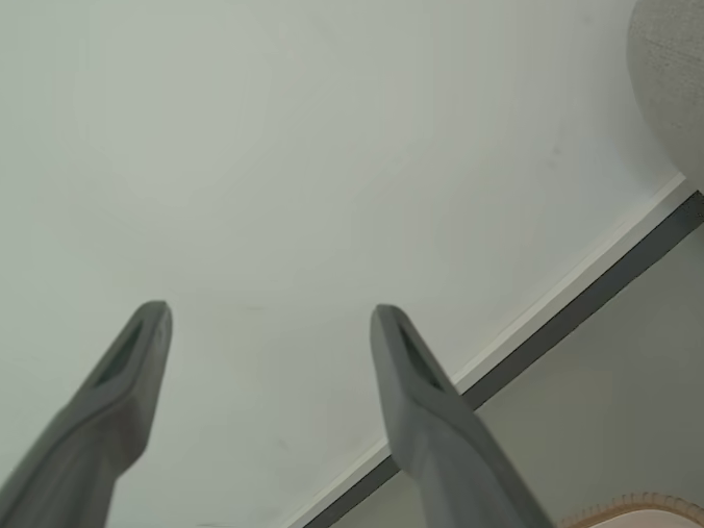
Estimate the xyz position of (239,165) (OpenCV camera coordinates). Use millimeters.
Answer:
(-127, -110, 554)

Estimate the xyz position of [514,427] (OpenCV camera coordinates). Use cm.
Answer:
(21.6, 22.1, 70.9)

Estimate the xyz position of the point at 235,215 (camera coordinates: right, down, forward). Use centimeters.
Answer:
(-13.8, -5.8, 58.3)

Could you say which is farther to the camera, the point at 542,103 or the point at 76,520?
the point at 542,103

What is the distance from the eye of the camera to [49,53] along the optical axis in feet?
1.551

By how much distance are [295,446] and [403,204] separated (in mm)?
441

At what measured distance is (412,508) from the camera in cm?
77.7

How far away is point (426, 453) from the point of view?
0.077m

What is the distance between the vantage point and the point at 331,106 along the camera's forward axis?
1.749 ft

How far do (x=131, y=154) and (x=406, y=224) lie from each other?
32.3 cm

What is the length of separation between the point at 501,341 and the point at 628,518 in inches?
12.31

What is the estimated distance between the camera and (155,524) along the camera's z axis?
88.8cm

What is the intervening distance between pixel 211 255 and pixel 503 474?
1.878 feet

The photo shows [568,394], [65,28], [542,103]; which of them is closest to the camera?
[65,28]

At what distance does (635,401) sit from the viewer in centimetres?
59.8

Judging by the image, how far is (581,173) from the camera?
60.2 cm

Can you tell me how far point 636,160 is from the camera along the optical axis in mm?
601

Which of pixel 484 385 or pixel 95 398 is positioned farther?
pixel 484 385

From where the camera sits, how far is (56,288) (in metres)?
0.612

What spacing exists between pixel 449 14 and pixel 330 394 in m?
0.510

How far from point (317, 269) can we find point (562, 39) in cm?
34.9

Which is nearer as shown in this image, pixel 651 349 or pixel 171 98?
pixel 171 98

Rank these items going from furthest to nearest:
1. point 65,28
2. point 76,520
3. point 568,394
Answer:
point 568,394 → point 65,28 → point 76,520
